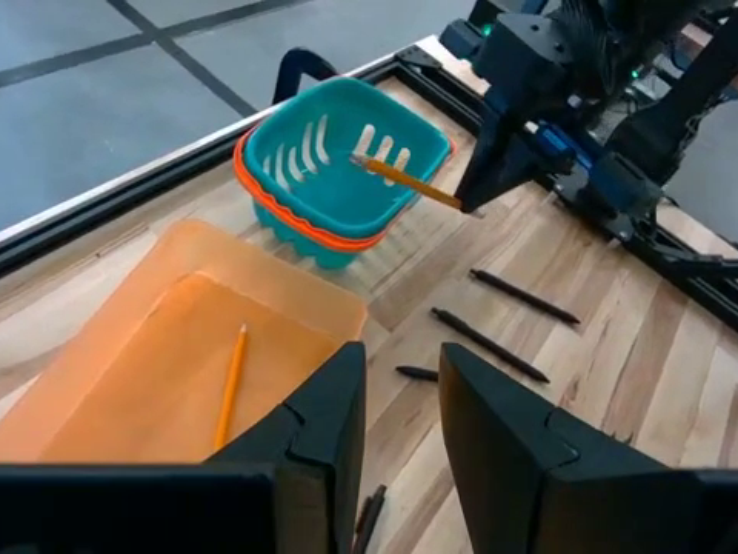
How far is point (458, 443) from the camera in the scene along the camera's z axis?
0.294 ft

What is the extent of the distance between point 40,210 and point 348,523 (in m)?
1.695

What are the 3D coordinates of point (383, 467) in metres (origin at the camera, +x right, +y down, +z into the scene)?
(0.013, 0.165, 0.430)

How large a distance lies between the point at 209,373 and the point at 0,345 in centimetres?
16.3

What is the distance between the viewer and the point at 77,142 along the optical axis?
5.349 feet

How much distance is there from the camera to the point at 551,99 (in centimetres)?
28.5

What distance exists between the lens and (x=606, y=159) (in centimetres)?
32.0

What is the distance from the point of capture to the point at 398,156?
2.044ft

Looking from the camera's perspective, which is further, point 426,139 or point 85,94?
point 85,94

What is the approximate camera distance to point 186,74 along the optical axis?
6.495 feet

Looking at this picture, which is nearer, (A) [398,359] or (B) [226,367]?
(B) [226,367]

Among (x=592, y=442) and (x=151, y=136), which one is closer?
(x=592, y=442)

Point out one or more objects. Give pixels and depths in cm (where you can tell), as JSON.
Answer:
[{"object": "tray", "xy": [163, 330], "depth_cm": 43.6}, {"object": "pencil", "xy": [408, 179]}]

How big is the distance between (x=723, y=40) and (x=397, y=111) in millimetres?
333

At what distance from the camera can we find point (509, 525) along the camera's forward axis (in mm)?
68

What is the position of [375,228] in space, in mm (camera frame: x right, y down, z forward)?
(6, -43, 450)

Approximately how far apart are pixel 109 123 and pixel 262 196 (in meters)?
1.562

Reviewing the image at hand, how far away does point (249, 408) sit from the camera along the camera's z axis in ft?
1.383
